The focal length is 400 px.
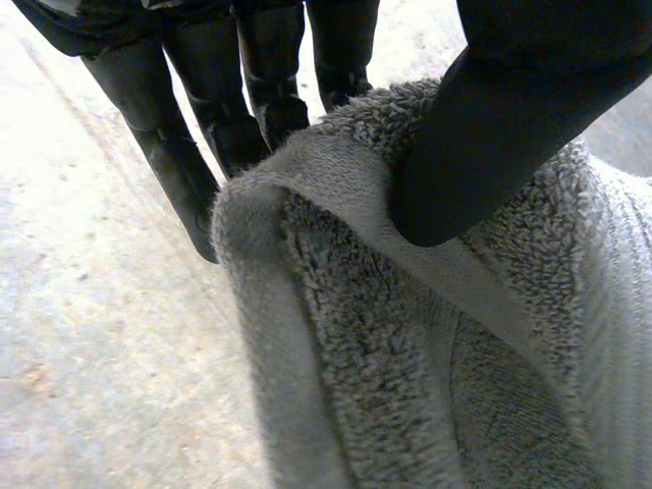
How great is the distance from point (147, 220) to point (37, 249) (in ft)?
0.49

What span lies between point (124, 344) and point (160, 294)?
0.08 meters

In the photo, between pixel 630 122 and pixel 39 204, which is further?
pixel 630 122

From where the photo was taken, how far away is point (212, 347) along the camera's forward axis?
0.60 metres

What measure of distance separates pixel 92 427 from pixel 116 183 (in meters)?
0.35

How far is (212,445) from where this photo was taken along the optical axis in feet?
1.88

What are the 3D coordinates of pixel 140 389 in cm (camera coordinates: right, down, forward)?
(-26.2, 19.9, 55.7)

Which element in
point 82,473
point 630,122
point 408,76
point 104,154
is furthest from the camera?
point 630,122

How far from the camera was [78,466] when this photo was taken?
1.681 ft

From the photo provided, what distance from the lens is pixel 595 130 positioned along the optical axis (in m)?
1.07

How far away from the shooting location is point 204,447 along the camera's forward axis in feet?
1.86

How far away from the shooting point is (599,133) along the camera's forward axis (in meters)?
1.07

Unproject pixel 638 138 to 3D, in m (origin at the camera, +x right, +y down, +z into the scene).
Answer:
(0.888, -0.314, 1.131)

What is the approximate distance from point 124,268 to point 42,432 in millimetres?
231

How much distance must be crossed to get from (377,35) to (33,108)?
0.67 meters

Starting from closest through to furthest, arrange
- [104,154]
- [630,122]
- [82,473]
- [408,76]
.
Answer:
[82,473] → [104,154] → [408,76] → [630,122]

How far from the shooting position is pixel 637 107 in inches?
45.85

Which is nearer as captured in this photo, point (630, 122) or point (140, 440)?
point (140, 440)

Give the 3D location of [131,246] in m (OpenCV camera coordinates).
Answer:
(-0.293, -0.003, 0.598)

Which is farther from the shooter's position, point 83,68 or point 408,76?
point 408,76

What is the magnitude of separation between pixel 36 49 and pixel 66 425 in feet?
1.84

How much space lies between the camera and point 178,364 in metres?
0.58

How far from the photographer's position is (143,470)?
53.5 cm
